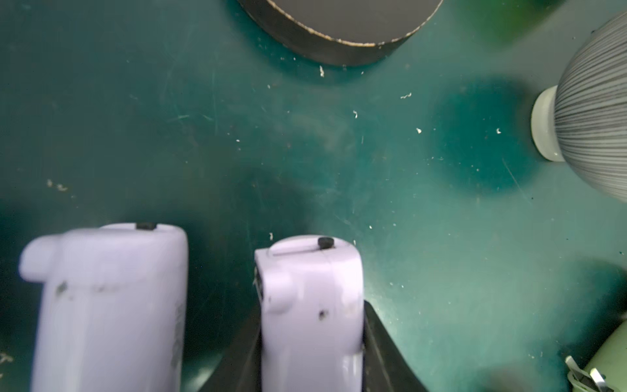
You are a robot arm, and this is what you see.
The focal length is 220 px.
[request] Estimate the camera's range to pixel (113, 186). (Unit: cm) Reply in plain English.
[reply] I'd estimate 8.7 cm.
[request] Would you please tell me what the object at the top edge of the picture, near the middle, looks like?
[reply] It is a dark, round, flat-topped object with a thin, lighter rim.
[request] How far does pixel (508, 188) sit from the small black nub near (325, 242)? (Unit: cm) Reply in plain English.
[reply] Estimated: 14.0 cm.
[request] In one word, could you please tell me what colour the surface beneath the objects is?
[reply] Green
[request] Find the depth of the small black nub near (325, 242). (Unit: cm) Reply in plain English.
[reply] Estimated at 8.3 cm.
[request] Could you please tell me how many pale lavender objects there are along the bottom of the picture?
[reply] There are two pale lavender objects along the bottom.
